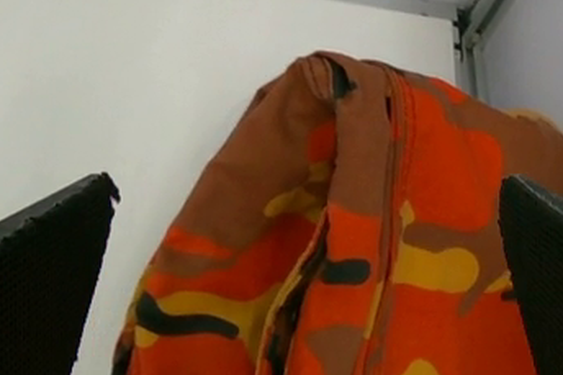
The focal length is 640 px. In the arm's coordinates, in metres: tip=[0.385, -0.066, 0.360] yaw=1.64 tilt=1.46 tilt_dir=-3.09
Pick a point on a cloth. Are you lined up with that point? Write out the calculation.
Cloth: pixel (323, 333)
Spot straight below the gripper: (228, 372)
Error right in the picture ≈ 0.040 m
Error up in the picture ≈ 0.009 m
Picture right, in the arm's axes = (cos(yaw), sin(yaw)) = (cos(1.64), sin(1.64)) = (-0.069, 0.998)
Picture up, in the arm's axes = (-sin(yaw), cos(yaw)) = (-0.998, -0.069)
Move = error right × picture right + error up × picture up = 0.040 × (-0.069, 0.998) + 0.009 × (-0.998, -0.069) = (-0.012, 0.039) m
Goal = tip + move = (0.385, -0.066) + (-0.012, 0.039) = (0.373, -0.027) m
Distance to move = √((-0.012)² + 0.039²) = 0.041 m
Lined up (within 0.02 m)? 0.041 ≥ 0.02, so no
